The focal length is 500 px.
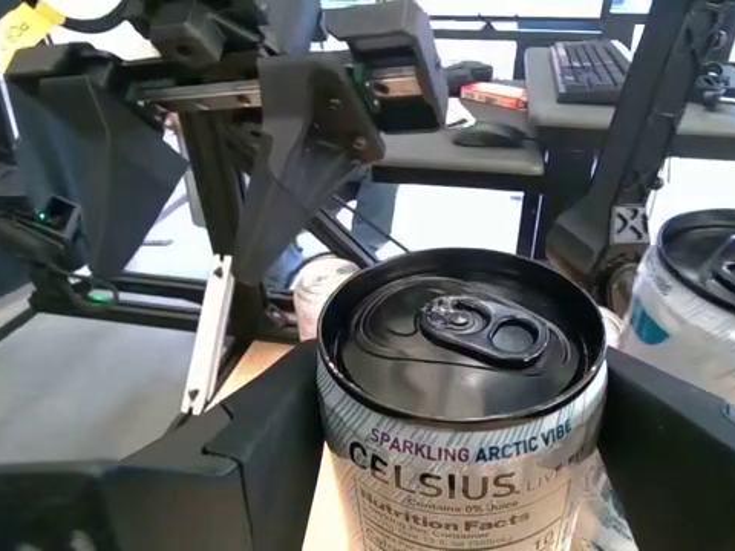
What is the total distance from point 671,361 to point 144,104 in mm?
222

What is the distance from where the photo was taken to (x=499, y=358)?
8.6cm

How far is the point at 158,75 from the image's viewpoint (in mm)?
216

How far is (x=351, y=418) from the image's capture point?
82 mm

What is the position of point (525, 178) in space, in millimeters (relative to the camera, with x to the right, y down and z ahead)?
(262, -160, 794)

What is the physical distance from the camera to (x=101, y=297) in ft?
2.02

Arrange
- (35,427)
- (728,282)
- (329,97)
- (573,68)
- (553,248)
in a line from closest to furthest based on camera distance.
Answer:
(728,282)
(329,97)
(553,248)
(573,68)
(35,427)

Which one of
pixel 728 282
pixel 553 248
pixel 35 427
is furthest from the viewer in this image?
pixel 35 427

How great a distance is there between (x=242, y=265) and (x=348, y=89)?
70 mm

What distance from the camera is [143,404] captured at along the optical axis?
1.61 metres

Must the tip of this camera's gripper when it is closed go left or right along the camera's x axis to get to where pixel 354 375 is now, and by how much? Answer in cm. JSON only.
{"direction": "left", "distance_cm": 2.5}

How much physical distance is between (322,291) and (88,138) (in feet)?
0.78

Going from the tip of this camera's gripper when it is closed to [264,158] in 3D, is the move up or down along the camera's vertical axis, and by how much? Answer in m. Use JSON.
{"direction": "up", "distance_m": 0.059}

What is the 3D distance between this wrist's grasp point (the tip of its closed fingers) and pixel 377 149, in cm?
11.7

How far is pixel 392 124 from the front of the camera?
8.01 inches

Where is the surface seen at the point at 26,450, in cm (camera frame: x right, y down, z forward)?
(-95.9, 49.7, 150.8)

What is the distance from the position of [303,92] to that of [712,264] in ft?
0.44

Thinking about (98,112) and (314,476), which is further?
(98,112)

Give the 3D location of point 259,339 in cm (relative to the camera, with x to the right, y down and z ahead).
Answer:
(-11.6, 6.9, 55.7)

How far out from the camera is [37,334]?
1.95 meters

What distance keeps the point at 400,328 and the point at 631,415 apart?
4.4 centimetres

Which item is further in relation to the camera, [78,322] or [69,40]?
[78,322]

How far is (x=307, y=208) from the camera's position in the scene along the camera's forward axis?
0.633 ft

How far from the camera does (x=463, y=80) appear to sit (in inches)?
45.01

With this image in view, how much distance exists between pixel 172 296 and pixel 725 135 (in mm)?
803

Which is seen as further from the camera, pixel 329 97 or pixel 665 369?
pixel 329 97

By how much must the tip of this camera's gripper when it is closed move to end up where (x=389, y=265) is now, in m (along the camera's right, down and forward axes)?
(-0.017, -0.021, 0.000)
